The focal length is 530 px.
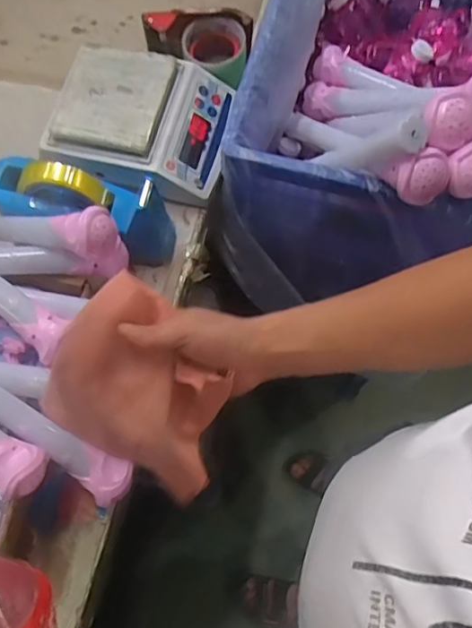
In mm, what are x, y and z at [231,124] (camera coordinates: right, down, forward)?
(-7, -217, 630)

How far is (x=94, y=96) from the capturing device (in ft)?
2.190

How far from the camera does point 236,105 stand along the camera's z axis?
2.091ft

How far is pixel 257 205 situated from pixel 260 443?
72.3 centimetres

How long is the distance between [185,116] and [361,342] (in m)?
0.428

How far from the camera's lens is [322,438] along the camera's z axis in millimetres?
1259

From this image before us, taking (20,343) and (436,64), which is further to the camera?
(436,64)

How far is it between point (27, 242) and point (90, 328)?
245mm

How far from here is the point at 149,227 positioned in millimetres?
614

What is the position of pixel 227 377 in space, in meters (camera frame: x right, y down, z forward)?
(-0.007, 0.049, 0.401)

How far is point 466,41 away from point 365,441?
0.817 meters

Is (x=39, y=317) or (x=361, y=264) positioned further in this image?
(x=361, y=264)

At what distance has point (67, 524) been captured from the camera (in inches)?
21.36

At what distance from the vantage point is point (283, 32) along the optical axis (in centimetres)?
70.9

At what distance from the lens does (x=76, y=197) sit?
1.965ft

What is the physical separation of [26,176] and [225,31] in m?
0.356

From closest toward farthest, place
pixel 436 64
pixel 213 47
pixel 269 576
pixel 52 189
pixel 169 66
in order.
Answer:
pixel 52 189, pixel 169 66, pixel 213 47, pixel 436 64, pixel 269 576

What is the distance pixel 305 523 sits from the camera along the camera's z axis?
3.981 feet

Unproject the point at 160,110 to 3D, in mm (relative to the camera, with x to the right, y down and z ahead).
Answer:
(-95, -250, 670)

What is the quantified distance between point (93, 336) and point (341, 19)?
737 millimetres

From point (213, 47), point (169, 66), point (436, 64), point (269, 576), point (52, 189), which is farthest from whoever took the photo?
point (269, 576)

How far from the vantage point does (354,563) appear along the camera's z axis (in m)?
0.317

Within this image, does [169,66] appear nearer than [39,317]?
No
